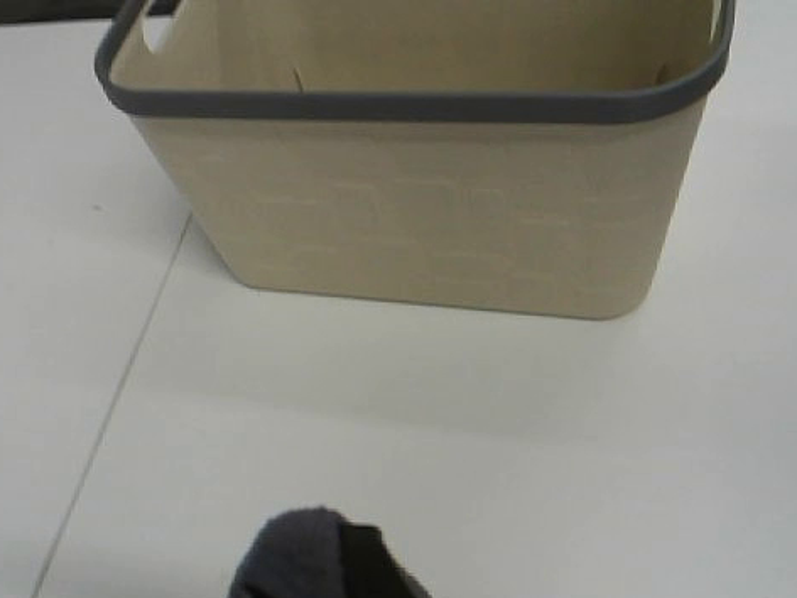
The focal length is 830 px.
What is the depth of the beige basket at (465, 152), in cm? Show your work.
Actual size ≈ 30.9 cm
Opposite edges: (159, 158), (686, 158)
Size in pixels = 686 - 159 = 527 px
Depth = focal length * actual size / size in pixels = 830 * 30.9 / 527 = 48.7 cm
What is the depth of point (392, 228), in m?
0.530
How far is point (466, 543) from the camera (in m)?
0.509
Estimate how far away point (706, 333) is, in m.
0.547
